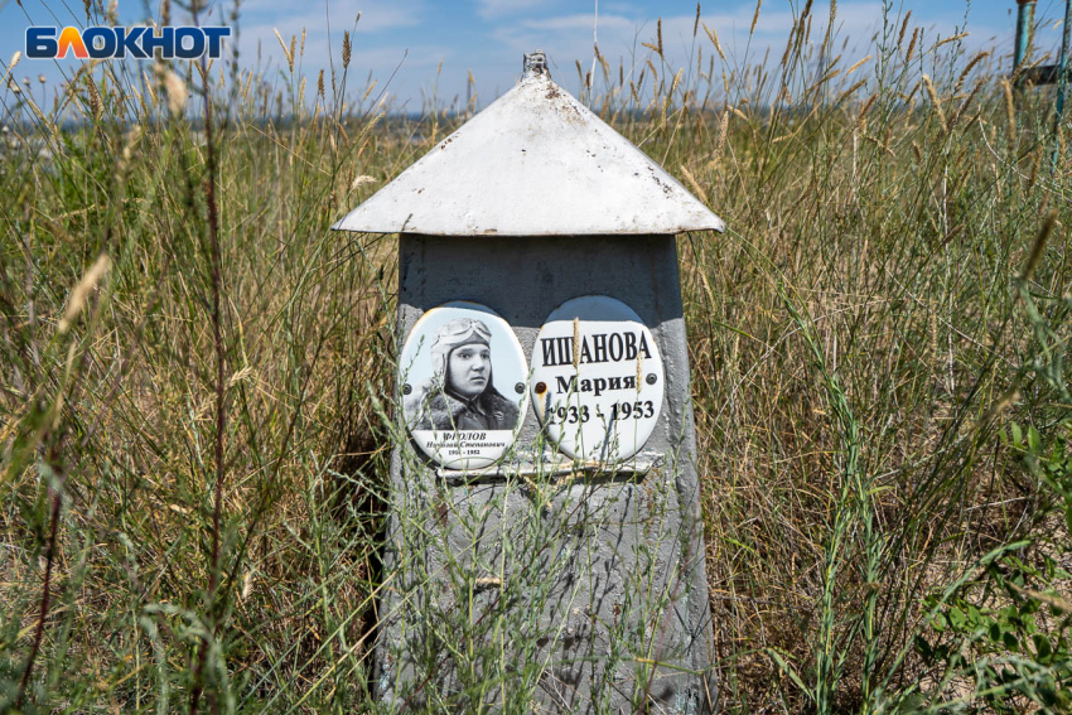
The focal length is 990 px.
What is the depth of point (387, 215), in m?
1.174
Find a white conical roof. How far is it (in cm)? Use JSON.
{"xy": [534, 175], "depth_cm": 116.8}
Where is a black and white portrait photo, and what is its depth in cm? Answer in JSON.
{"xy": [463, 385], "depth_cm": 122.1}
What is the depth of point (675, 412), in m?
1.249
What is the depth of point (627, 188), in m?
1.166
